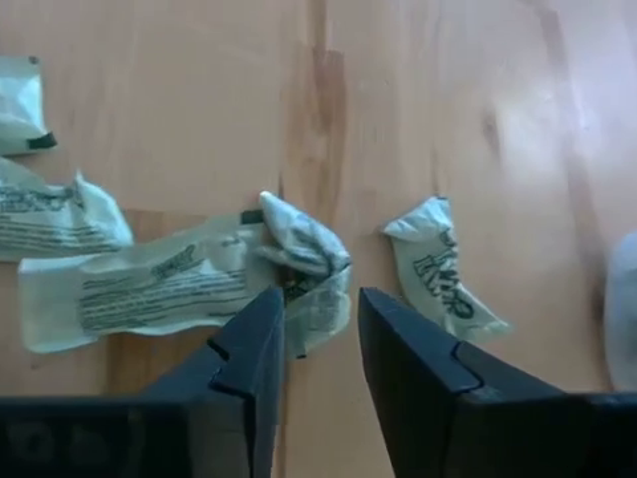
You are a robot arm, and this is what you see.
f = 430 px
Prompt: Please compare the spot at pixel (247, 278) and the spot at pixel (502, 105) and say which is nearer to the camera.
Response: The spot at pixel (247, 278) is the nearer one.

Prompt: Which has more distance from the camera: the spot at pixel (313, 90) or the spot at pixel (417, 23)?
Response: I think the spot at pixel (417, 23).

Prompt: What's the depth of the spot at pixel (316, 304) in this frame? (in cm)
Response: Looks like 11.5 cm.

Prompt: Estimate how far from the lens the spot at pixel (362, 175) is. (in cm)
Response: About 14.2 cm.

